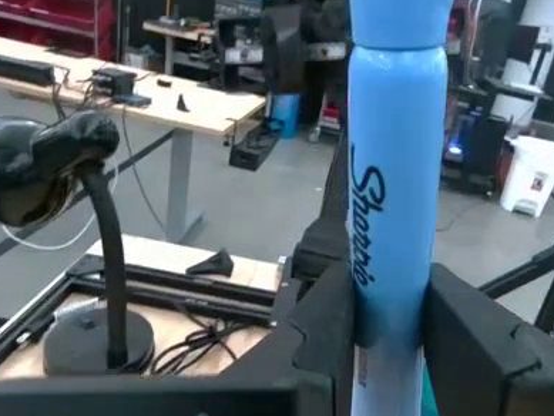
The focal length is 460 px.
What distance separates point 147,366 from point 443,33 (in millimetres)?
621

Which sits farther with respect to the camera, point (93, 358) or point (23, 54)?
point (23, 54)

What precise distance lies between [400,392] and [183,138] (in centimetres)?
226.3

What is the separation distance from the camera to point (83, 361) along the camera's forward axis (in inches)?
23.26

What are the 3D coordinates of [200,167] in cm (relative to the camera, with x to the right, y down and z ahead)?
(-54.7, -29.9, 351.8)

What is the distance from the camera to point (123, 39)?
4.46m

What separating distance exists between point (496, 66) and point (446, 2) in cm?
447.3

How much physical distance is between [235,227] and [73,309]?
6.974 feet

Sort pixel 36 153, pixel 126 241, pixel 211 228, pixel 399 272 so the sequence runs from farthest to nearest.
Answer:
pixel 211 228, pixel 126 241, pixel 36 153, pixel 399 272

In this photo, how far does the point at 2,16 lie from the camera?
4.49 m

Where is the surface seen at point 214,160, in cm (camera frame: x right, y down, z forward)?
(-46.5, -36.8, 367.3)

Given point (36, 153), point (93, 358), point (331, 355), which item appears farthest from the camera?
point (93, 358)

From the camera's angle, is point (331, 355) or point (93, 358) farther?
point (93, 358)

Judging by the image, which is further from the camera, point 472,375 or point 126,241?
point 126,241

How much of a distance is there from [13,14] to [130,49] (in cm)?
99.3

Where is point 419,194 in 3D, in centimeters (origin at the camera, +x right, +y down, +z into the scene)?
(2.5, -0.2, 7.7)

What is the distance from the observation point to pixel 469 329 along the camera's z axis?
0.07 metres

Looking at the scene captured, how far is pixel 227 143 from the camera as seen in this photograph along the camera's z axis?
1.98 m

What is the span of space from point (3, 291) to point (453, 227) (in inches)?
107.82

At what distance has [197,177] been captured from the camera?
3.36 metres

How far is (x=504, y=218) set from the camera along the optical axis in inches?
142.09

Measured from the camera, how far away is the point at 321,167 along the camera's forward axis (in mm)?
4009

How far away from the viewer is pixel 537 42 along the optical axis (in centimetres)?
359.8
